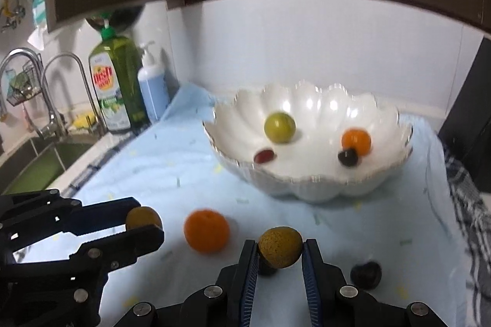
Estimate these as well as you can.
If the two vertical halves of the frame changed places, would the dark fruit seen at (x=365, y=276) be found to the right of the centre line?
no
If you cut the photo in half but wanted to keep the dark fruit seen at (x=365, y=276), which half would you throw away, left or right?
left
In a coordinate system for this image where y increases upward, would the orange seen at (x=206, y=227) get a higher y value than the green fruit seen at (x=279, y=127)?
no
